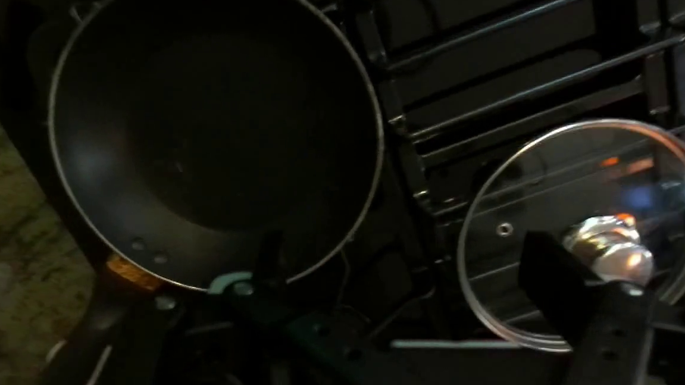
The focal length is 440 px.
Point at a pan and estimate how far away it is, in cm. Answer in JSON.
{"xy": [216, 118], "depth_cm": 30.3}
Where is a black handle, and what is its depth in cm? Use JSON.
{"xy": [66, 375], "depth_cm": 28.8}
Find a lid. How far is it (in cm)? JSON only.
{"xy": [594, 186], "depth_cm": 33.7}
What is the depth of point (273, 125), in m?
0.306
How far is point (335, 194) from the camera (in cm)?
30.9
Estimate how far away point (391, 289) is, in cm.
40.1
